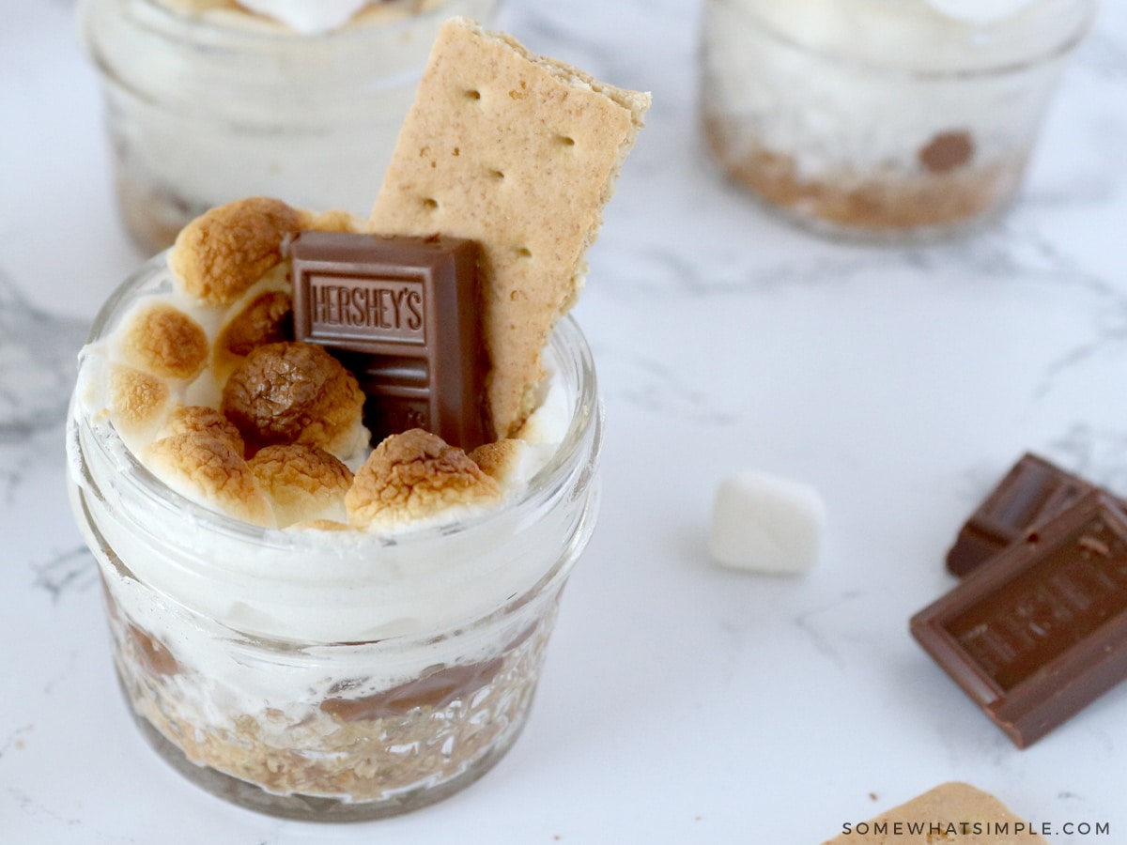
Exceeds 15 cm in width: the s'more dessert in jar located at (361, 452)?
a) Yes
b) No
b)
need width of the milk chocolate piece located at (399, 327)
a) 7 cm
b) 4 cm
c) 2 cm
c)
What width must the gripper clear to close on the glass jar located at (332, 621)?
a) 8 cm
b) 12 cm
a)
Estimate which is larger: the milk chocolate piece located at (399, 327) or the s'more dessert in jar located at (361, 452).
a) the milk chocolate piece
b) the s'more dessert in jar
b)
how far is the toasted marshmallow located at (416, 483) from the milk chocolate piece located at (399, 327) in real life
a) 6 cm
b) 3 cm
b)
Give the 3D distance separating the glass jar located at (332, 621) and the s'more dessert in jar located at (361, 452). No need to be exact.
4 cm
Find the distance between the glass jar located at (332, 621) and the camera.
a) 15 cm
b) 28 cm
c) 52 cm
b)
